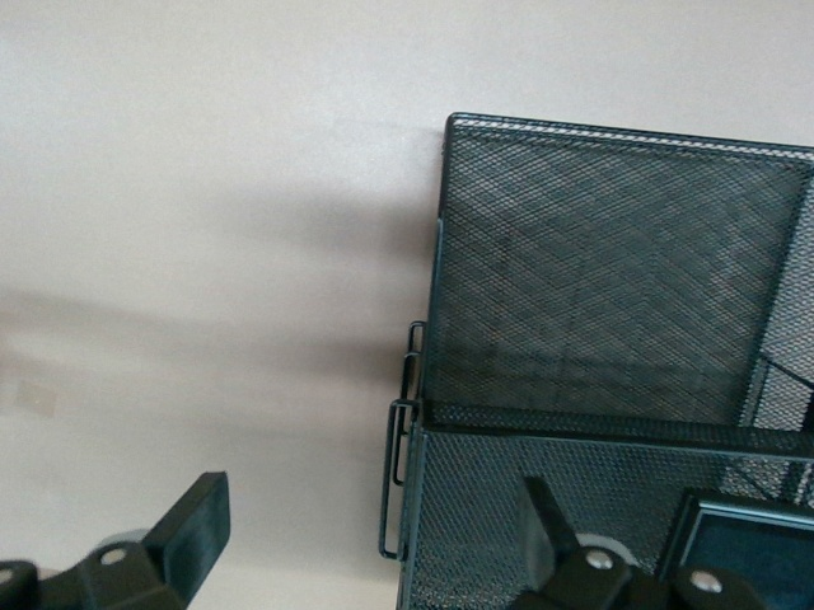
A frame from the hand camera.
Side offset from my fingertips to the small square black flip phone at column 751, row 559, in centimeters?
right: 17.7 centimeters
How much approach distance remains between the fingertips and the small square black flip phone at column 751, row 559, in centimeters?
approximately 6.4 centimeters
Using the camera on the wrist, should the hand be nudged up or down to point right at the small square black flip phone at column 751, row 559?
down
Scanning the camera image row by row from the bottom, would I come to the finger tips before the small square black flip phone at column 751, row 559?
no
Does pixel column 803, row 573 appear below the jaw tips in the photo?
yes
